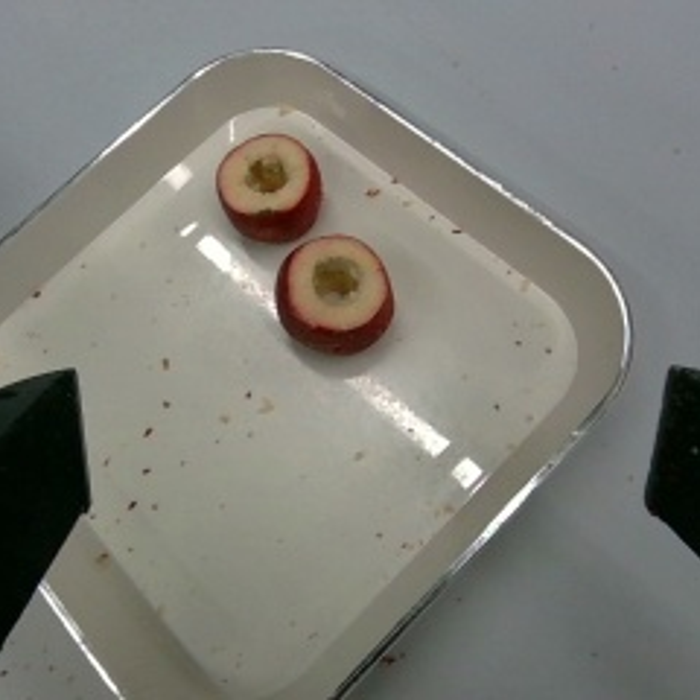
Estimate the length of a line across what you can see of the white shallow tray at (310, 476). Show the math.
Actual span ≈ 15.8 cm
Edges: (45, 591), (470, 166)
Apparent span = √((470 − 45)² + (591 − 166)²) = 601 px
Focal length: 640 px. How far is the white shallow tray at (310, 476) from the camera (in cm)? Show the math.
Distance = focal length × actual span ÷ apparent span = 640 × 15.8 ÷ 601 = 16.8 cm
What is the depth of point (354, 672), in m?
0.131
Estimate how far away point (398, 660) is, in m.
0.149
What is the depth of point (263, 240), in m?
0.181
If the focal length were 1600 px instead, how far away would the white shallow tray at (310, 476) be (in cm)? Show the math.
Distance = focal length × actual span ÷ apparent span = 1600 × 15.8 ÷ 601 = 42.1 cm
